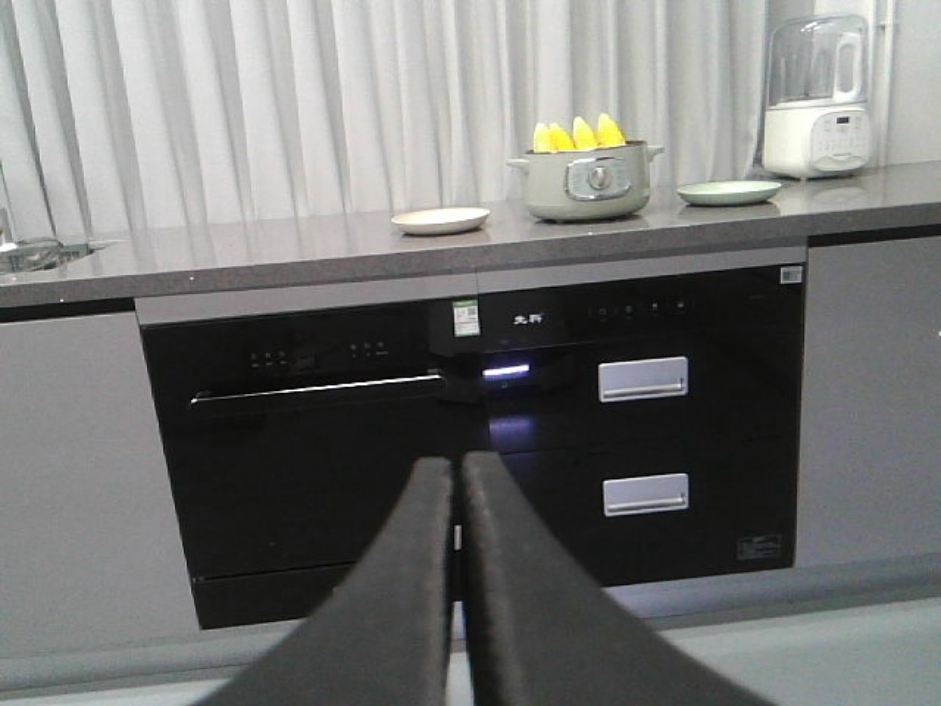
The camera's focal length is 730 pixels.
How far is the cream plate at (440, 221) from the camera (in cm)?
137.9
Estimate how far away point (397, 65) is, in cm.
174.3
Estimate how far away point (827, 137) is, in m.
1.628
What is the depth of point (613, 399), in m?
1.350
